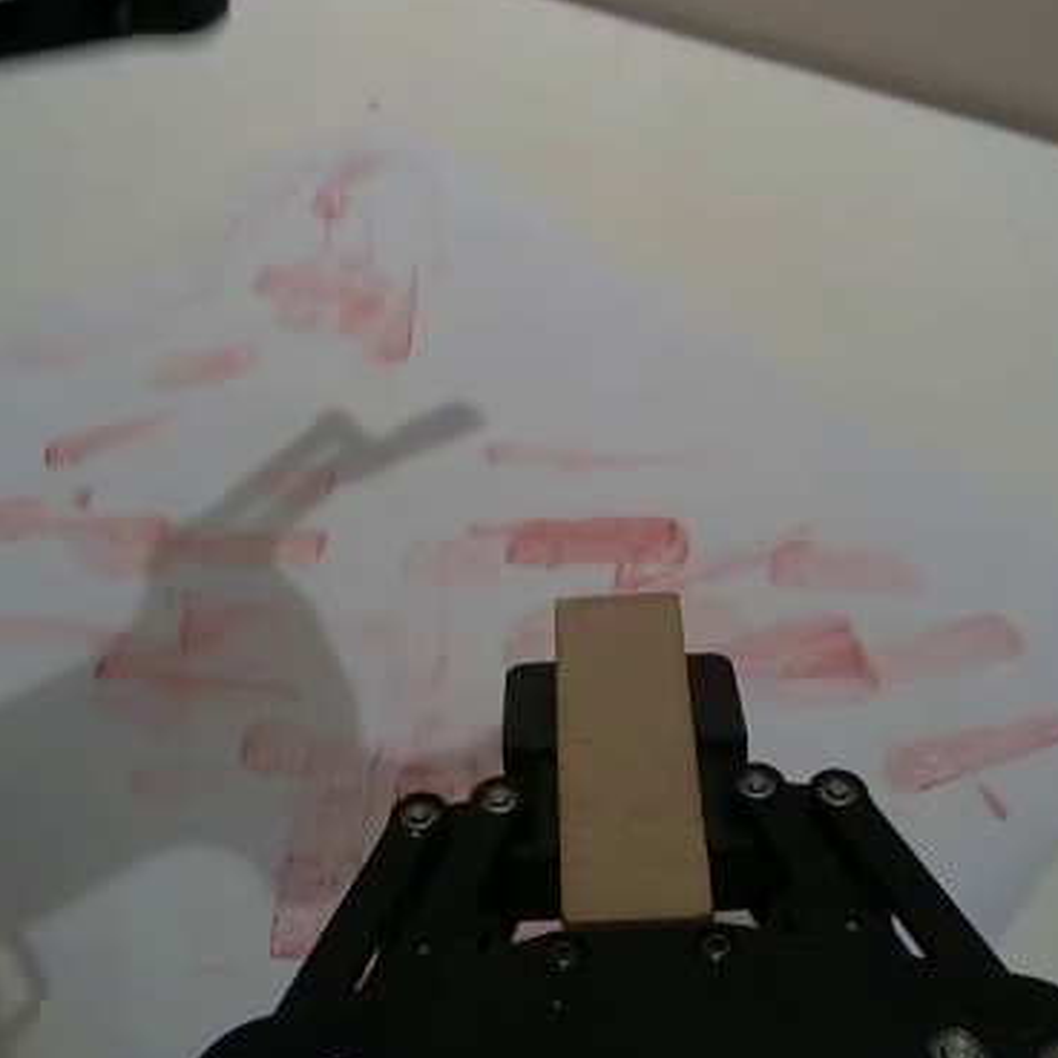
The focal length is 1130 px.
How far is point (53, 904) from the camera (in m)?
0.22
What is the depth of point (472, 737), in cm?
23.4
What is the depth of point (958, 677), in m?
0.24
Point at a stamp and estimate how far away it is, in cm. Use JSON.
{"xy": [628, 817], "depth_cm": 13.9}
